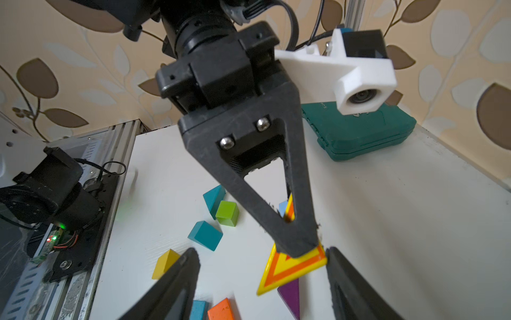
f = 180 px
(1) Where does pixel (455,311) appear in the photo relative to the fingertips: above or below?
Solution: below
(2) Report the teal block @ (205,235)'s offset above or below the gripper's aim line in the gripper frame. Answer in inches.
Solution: down 6.0 in
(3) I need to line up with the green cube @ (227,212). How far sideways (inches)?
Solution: left 2.2 in
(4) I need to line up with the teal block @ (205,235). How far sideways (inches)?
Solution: left 3.6 in
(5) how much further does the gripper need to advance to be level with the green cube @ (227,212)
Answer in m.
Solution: about 0.175 m
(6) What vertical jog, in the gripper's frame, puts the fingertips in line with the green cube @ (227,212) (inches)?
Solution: down 5.2 in
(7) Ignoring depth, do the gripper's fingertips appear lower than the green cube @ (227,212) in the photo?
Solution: yes
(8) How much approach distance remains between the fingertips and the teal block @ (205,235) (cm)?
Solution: about 14.9 cm
